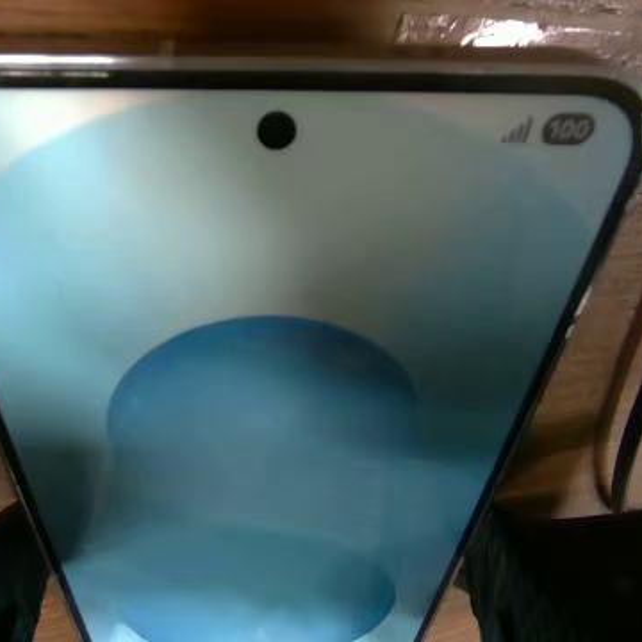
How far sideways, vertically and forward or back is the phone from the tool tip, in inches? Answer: 0.0 inches to the right; 2.1 inches up; 0.5 inches back.
